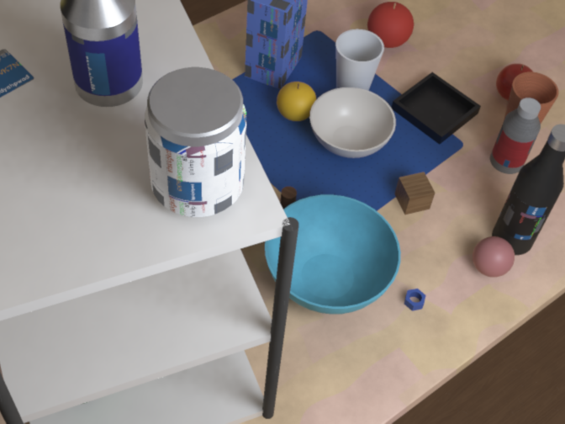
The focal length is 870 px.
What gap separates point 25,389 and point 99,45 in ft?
1.160

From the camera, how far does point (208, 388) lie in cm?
108.9

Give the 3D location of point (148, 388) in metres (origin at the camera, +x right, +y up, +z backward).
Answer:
(-0.168, -0.221, -1.084)

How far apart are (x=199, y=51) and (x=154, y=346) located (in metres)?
0.306

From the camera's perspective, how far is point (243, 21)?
1510mm

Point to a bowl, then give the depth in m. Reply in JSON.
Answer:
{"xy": [352, 122], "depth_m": 1.379}

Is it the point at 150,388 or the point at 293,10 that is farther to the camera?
the point at 293,10

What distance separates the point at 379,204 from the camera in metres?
1.293

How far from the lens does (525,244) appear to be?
1.234 meters

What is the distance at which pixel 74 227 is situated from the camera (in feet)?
2.429

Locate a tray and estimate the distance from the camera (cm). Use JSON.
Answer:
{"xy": [435, 108], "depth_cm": 141.1}

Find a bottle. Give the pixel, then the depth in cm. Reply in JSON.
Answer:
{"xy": [535, 193], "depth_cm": 114.3}

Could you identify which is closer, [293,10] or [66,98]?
[66,98]

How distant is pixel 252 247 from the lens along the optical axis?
123.5cm

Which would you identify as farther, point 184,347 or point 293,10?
point 293,10

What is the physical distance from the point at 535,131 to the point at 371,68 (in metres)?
0.265

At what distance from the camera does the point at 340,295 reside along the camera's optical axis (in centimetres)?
119.3

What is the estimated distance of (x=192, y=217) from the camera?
754 millimetres

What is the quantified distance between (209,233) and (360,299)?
0.474 metres

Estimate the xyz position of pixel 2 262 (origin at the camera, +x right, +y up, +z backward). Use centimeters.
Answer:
(-23.3, -4.2, -71.6)
